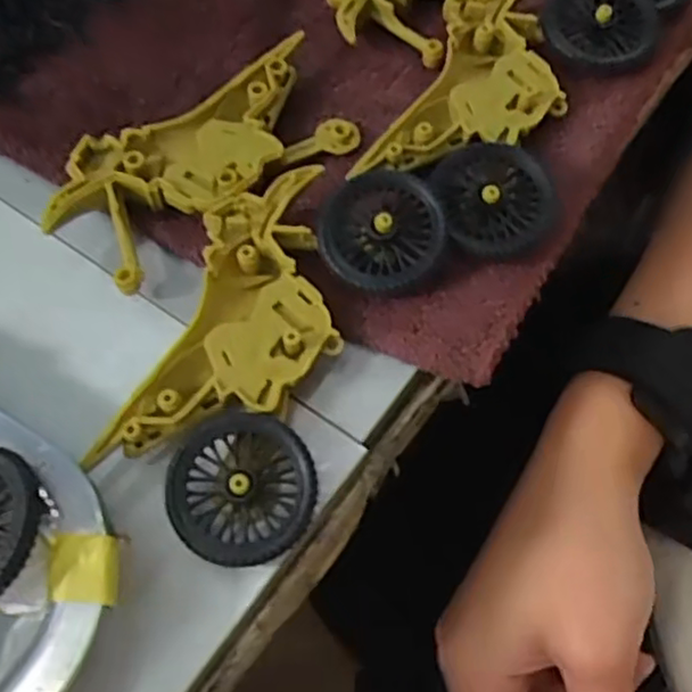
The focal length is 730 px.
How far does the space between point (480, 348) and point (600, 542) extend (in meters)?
0.081

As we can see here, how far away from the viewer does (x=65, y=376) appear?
21.9 cm

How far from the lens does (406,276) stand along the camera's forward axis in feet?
0.683

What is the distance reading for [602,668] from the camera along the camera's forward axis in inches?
8.76

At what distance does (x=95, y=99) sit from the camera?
26.6cm

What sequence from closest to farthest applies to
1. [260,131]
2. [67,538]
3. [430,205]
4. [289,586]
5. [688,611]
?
[67,538] → [289,586] → [430,205] → [260,131] → [688,611]

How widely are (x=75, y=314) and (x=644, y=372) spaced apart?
0.612ft

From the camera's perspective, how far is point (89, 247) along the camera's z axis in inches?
9.33

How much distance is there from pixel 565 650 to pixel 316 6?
0.244 m

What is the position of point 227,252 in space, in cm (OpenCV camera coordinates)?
(-3.5, -2.8, 21.5)

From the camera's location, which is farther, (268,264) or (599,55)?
(599,55)

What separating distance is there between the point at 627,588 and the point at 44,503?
17.3 cm

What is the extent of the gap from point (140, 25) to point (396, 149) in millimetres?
131

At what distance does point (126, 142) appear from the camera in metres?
0.233

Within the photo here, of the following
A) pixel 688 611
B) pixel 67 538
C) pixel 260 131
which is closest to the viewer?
pixel 67 538

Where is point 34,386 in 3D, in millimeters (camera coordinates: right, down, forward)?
(-93, 12, 217)

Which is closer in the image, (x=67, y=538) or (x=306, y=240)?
(x=67, y=538)

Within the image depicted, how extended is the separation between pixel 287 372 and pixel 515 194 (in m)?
0.089

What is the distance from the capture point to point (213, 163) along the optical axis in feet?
0.766

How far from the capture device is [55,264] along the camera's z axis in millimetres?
238

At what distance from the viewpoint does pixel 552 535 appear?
236 millimetres

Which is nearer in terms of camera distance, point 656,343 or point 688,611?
point 656,343

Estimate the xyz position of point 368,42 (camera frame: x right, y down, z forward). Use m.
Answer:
(0.008, -0.110, 0.266)
